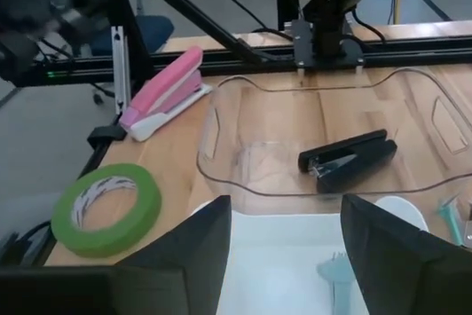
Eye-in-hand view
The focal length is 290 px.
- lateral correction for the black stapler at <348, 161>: Right.
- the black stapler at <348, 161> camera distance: 350mm.
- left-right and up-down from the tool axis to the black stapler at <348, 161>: 96mm to the right and 72mm down.
